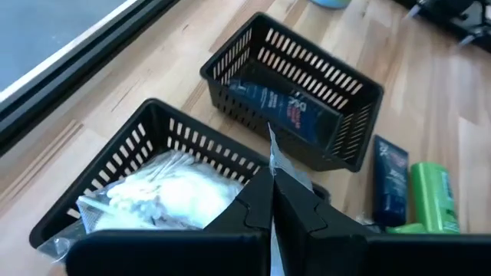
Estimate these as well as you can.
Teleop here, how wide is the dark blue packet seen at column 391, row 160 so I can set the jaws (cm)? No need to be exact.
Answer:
About 4 cm
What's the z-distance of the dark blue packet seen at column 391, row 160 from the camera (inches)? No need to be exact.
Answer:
About 11 in
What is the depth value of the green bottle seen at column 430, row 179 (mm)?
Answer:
About 257 mm
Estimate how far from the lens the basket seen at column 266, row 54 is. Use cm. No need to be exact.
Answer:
About 29 cm
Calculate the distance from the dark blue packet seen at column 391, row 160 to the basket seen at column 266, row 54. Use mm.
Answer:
About 181 mm
